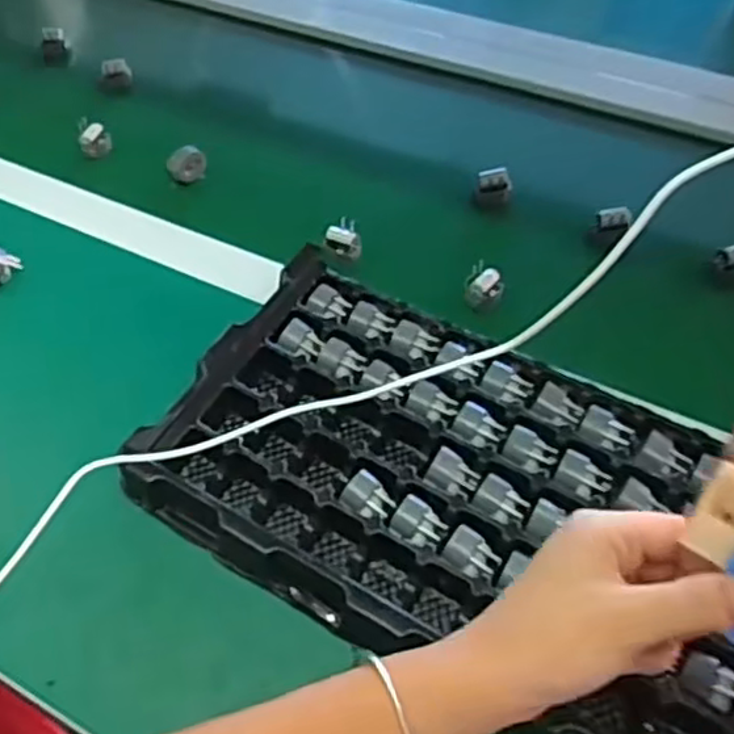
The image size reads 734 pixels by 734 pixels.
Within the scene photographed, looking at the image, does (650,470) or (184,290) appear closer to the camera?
(650,470)

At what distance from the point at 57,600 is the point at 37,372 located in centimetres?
28.2

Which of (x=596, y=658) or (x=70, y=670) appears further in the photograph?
(x=70, y=670)

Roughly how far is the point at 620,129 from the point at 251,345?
79.0cm

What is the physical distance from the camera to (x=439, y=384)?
541mm

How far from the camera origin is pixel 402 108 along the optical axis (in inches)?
58.23

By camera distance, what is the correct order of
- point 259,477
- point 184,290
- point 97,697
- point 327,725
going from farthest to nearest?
point 184,290
point 259,477
point 97,697
point 327,725

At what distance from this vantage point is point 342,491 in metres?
0.50

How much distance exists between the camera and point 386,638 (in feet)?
1.45

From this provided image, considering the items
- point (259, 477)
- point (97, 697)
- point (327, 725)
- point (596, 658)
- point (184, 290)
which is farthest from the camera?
point (184, 290)

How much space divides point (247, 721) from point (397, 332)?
26.5cm

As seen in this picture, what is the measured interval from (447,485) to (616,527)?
12.7 centimetres

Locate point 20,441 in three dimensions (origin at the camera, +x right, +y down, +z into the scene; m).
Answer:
(-0.291, 0.063, 0.689)

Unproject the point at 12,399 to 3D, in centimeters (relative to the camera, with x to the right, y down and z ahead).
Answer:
(-29.8, 2.8, 68.7)

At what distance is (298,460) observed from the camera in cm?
51.8

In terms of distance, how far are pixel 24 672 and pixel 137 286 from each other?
0.35 metres

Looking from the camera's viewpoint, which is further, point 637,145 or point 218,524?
point 637,145

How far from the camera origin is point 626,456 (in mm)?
509

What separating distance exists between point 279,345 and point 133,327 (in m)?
0.21

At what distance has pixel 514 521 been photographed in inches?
19.11

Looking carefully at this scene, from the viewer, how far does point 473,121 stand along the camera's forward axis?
1391 millimetres

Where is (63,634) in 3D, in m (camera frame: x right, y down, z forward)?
(-0.167, 0.148, 0.457)

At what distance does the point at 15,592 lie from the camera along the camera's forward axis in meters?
0.47
